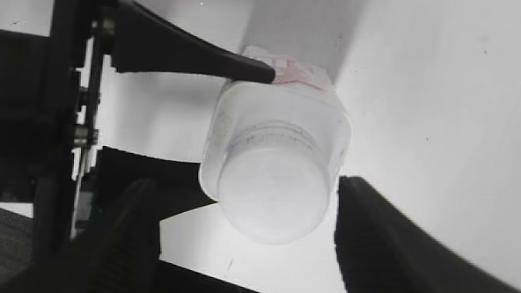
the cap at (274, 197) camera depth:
14.7 cm
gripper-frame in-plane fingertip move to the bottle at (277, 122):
Right 1.2 cm; up 0.6 cm
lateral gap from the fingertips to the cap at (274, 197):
Right 0.9 cm
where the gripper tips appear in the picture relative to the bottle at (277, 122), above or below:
Below
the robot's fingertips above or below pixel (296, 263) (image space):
Above
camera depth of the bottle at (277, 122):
16.0 cm
